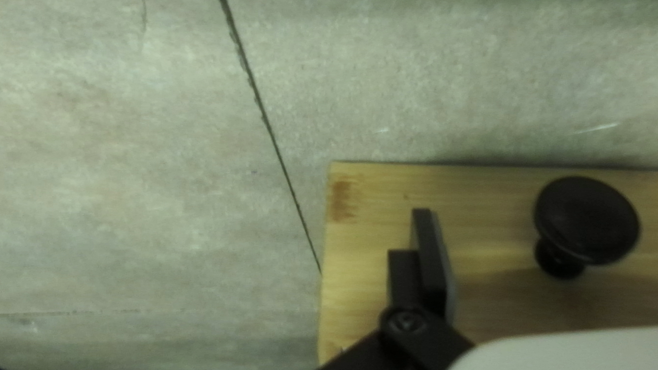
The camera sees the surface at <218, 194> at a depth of 21 cm.
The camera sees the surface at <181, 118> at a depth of 18 cm.
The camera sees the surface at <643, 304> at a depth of 15 cm.
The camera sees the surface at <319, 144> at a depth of 18 cm.
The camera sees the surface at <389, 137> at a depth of 18 cm.
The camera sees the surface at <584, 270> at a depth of 16 cm.
